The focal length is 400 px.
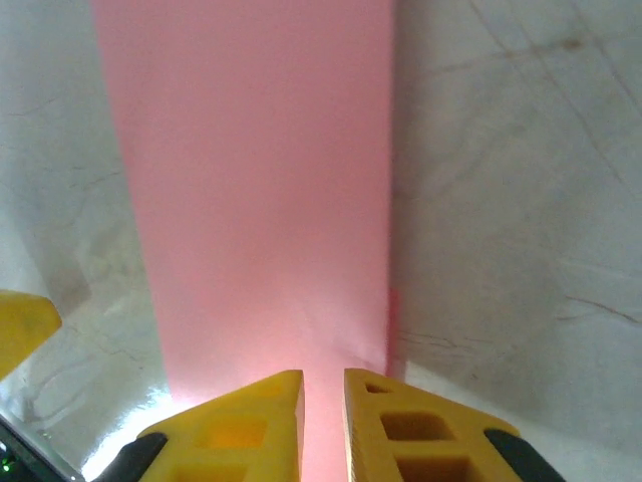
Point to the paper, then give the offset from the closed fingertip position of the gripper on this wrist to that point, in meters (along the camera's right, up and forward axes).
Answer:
[251, 181], offset (-0.019, 0.052, 0.014)

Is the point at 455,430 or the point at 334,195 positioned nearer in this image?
the point at 455,430

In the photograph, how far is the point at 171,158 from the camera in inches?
4.78

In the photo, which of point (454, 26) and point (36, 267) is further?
point (36, 267)

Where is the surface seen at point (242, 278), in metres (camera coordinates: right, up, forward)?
(-0.023, -0.011, 0.122)

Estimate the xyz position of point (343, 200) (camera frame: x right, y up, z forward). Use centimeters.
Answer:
(0.6, 1.0, 9.4)

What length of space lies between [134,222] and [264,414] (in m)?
0.10

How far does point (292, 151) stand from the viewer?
9.7 centimetres

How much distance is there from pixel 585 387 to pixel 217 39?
11.4 centimetres

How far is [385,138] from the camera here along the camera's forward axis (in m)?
0.08

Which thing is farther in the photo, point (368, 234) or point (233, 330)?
point (233, 330)

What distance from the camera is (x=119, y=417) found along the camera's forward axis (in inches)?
8.52

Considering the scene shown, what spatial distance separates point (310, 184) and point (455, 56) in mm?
42

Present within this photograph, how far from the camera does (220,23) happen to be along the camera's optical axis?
0.10 metres

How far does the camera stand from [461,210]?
8.0cm

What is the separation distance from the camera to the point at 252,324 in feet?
0.42

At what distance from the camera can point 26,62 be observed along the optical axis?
0.486ft

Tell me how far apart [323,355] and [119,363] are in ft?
0.42
